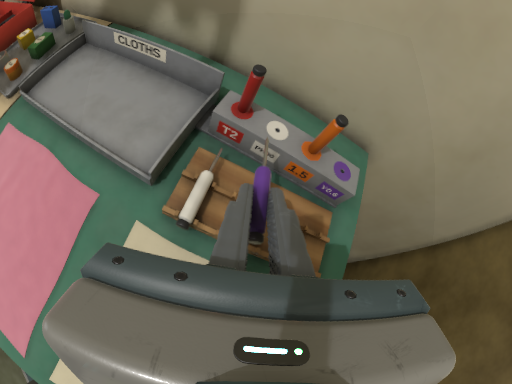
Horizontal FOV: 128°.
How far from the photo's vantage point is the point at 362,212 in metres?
0.600

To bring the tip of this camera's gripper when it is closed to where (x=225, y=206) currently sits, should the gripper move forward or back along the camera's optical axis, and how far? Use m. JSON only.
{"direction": "forward", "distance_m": 0.066}

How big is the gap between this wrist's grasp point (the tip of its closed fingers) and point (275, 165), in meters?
0.110

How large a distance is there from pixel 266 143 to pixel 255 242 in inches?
4.02

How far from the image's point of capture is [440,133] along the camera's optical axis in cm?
29.8

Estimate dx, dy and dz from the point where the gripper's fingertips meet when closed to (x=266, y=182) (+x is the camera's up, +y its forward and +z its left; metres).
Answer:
(0.014, -0.001, -0.006)

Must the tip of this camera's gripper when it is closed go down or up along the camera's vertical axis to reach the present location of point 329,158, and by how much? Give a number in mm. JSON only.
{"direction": "up", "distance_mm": 51}

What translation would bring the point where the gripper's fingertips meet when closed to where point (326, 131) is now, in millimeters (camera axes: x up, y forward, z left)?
(74, 38, -77)

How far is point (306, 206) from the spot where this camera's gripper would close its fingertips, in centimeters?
12.2

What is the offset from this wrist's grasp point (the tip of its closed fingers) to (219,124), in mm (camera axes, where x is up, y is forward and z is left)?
(92, 73, 51)

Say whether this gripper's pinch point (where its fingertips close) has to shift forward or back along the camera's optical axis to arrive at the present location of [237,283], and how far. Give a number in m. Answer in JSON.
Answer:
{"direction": "back", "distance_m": 0.138}

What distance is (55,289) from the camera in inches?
6.90

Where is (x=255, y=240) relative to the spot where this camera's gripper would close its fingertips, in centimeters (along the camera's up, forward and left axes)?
(-3.4, -2.4, 0.4)

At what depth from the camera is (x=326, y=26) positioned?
254 mm

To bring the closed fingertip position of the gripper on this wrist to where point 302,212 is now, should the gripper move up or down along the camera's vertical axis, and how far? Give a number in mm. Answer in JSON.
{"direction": "down", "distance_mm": 22}

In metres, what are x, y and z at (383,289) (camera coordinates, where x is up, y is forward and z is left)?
(-0.038, 0.073, -0.049)

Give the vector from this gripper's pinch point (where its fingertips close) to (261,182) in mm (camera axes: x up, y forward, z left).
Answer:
(14, -3, -1)

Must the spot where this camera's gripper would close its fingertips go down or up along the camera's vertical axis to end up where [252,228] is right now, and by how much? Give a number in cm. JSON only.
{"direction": "down", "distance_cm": 2.5}
